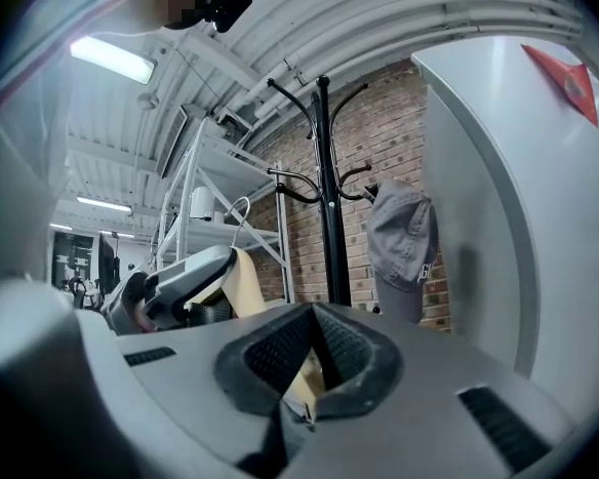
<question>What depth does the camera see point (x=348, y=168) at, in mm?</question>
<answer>About 854 millimetres.</answer>
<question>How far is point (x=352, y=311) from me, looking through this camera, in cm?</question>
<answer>Roughly 9.3 centimetres.</answer>
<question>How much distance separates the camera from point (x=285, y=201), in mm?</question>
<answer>About 1148 millimetres from the camera.</answer>
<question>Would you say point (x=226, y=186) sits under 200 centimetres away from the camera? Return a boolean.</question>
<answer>true</answer>
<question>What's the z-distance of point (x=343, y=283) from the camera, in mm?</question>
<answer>Approximately 341 millimetres.</answer>
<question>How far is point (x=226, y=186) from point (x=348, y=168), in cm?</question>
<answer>It's about 91.5 centimetres.</answer>
